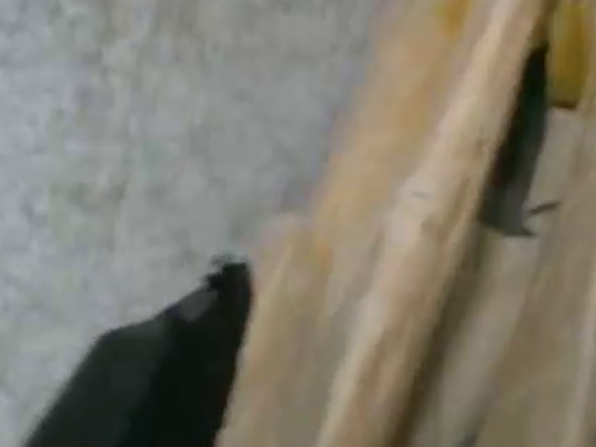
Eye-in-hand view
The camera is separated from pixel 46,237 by 181 mm.
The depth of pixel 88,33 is 191 mm.
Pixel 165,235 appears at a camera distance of 175 mm.
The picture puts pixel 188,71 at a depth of 183 mm.
